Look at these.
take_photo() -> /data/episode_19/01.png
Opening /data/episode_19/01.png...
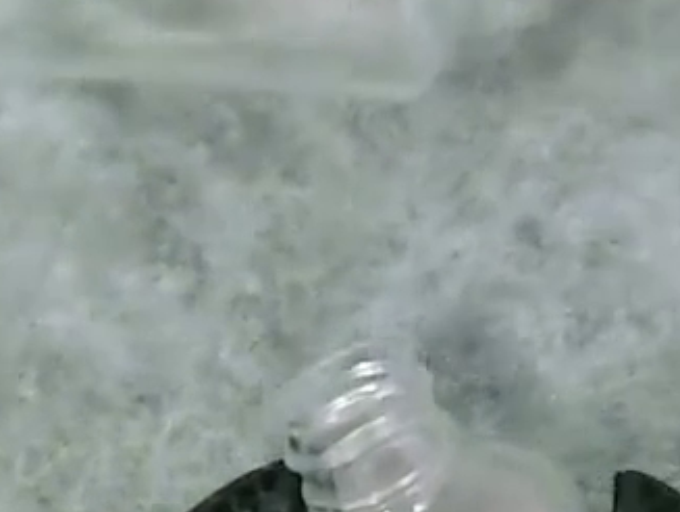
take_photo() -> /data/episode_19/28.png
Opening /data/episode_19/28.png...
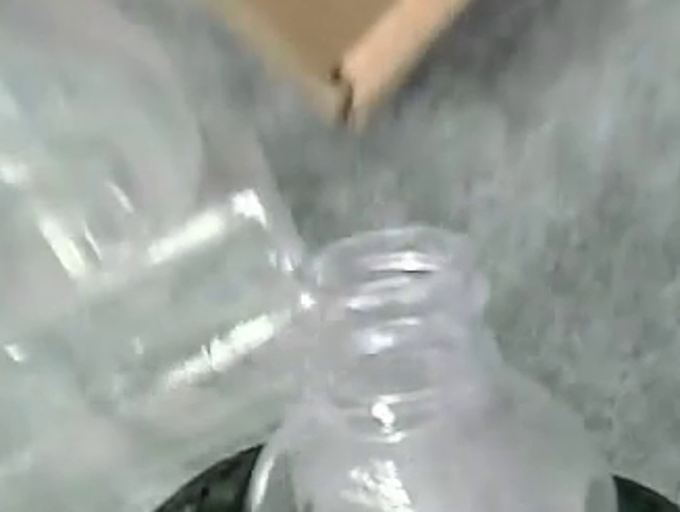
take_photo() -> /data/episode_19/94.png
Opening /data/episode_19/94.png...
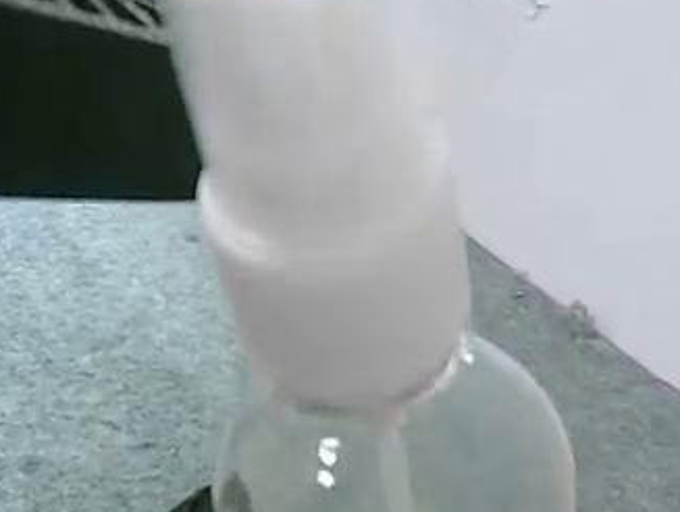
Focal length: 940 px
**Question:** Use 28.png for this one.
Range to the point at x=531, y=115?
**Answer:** 16.6 centimetres

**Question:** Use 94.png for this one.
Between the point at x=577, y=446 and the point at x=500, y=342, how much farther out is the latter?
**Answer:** 9.3 centimetres

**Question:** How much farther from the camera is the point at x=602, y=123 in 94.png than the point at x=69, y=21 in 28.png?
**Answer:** 47.3 centimetres

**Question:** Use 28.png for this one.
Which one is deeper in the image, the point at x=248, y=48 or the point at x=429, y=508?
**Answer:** the point at x=248, y=48

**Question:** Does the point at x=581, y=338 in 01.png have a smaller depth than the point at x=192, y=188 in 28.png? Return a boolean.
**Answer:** true

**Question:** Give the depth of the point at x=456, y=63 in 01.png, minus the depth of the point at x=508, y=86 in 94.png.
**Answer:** -59.2 centimetres

